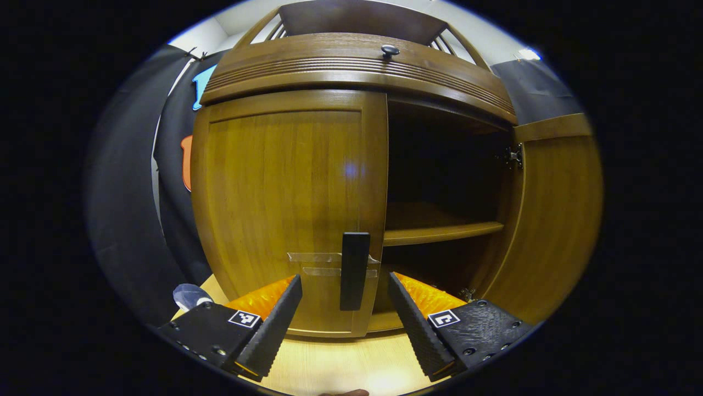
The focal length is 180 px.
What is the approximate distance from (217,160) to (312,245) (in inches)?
6.77

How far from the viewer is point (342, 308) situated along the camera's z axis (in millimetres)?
197

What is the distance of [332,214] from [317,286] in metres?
0.13

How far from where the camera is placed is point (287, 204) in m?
0.19

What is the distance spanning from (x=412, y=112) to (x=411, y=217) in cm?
20.7

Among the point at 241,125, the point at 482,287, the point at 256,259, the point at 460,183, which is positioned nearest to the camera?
the point at 241,125

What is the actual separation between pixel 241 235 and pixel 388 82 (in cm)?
28.7

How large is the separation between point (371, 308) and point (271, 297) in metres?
0.22

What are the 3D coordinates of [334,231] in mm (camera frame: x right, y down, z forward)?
(-19, 43, 208)

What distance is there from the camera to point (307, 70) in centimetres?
15.4

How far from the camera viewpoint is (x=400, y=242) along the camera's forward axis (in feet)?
0.70

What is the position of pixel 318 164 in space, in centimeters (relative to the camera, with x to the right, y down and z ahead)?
(-3.5, -4.6, 18.8)

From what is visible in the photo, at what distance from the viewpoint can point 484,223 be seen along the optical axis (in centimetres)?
25.5

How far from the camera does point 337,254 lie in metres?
0.21

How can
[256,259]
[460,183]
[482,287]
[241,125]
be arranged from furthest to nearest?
1. [460,183]
2. [482,287]
3. [256,259]
4. [241,125]

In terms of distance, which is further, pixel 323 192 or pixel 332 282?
pixel 332 282

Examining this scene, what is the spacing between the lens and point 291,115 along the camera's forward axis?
16.9 cm

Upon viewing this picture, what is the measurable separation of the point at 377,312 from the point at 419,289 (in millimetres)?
322

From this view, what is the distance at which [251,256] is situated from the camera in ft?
0.67

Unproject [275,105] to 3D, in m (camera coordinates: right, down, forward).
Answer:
(-0.086, -0.125, 0.162)

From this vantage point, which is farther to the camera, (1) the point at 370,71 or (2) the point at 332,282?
(2) the point at 332,282

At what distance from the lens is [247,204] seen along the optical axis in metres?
0.19

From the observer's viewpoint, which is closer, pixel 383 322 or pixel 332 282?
pixel 332 282
